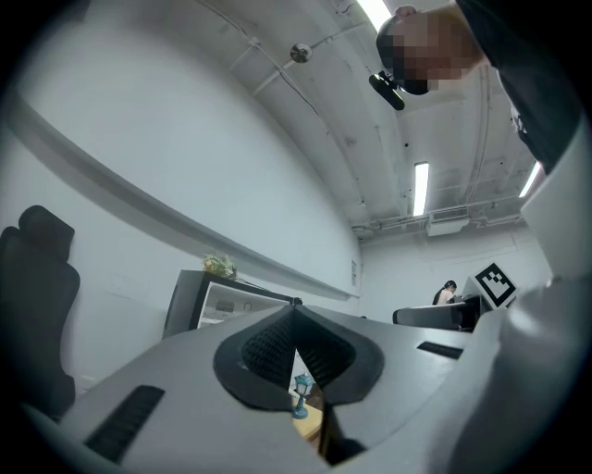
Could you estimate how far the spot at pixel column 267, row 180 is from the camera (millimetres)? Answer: Approximately 1189 millimetres.
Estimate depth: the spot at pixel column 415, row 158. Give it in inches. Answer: 67.1 inches from the camera.
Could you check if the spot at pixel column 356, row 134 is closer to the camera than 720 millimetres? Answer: nope
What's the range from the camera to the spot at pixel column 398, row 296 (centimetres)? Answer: That's 254.8 centimetres.
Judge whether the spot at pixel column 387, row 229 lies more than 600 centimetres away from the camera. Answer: nope
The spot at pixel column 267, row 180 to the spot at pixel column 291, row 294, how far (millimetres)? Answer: Approximately 1137 millimetres.
